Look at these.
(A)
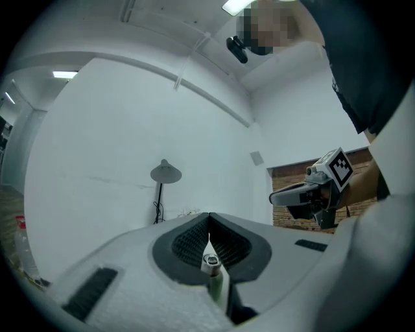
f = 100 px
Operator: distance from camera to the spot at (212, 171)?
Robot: 90 cm
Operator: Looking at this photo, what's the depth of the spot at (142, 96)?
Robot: 60 cm
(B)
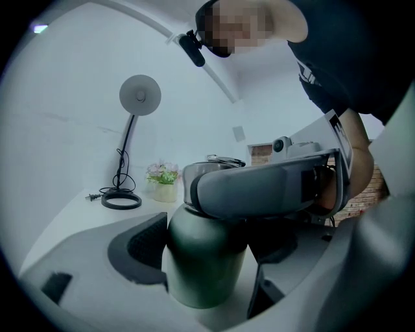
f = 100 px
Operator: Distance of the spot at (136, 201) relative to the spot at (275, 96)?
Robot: 195 cm
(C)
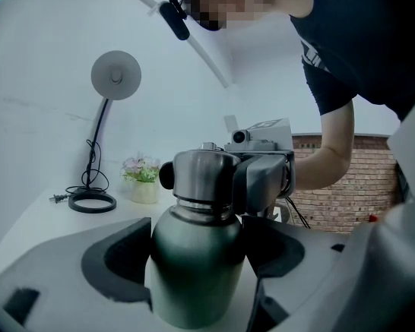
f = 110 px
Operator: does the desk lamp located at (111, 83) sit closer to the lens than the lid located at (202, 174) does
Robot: nope
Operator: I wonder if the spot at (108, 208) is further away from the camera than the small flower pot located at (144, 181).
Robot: nope
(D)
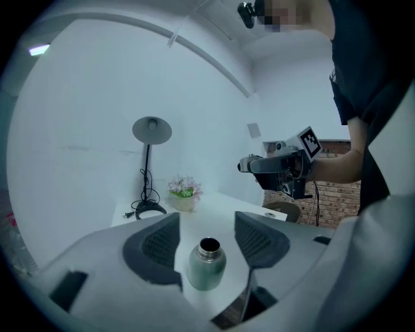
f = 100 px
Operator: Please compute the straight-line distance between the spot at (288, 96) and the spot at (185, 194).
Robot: 168 cm
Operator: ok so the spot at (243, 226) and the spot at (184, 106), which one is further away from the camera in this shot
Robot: the spot at (184, 106)
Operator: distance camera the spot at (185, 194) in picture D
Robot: 46 cm
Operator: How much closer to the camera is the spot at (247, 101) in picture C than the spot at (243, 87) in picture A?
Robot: 27 cm
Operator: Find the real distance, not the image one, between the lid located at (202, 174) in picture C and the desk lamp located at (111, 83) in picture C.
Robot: 38 cm
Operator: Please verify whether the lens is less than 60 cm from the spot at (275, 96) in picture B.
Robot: nope
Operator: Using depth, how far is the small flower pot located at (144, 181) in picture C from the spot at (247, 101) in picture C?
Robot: 153 cm
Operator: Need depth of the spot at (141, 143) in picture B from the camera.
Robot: 47 cm
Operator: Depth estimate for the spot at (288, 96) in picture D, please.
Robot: 93 cm
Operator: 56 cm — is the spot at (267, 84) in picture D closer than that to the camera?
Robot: nope
